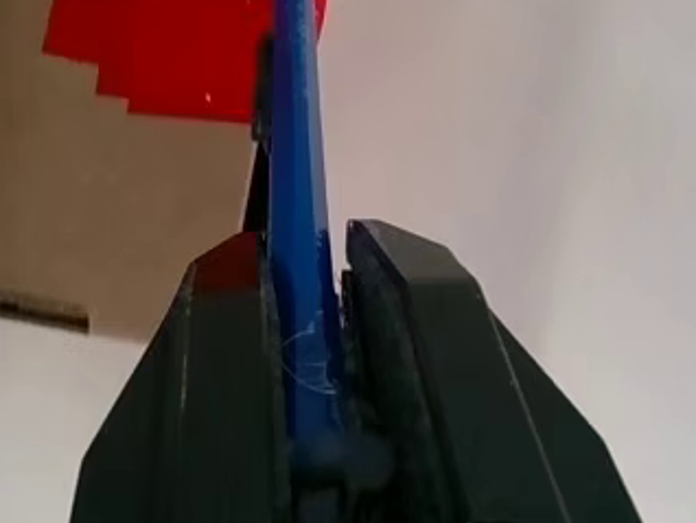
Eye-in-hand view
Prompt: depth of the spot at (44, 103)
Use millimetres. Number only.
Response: 148

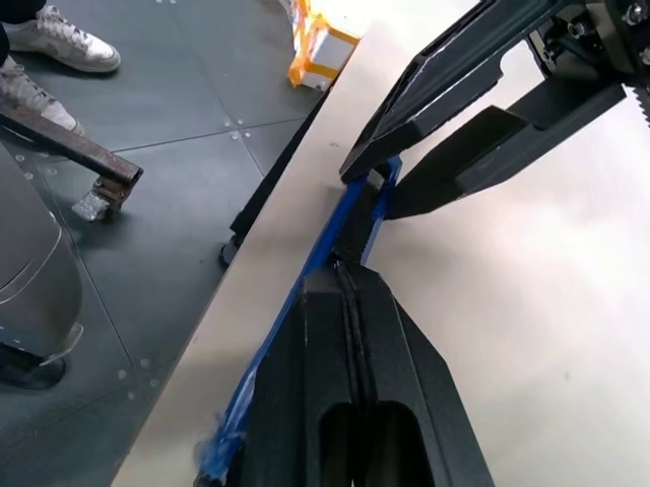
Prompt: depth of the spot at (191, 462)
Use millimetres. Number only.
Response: 77

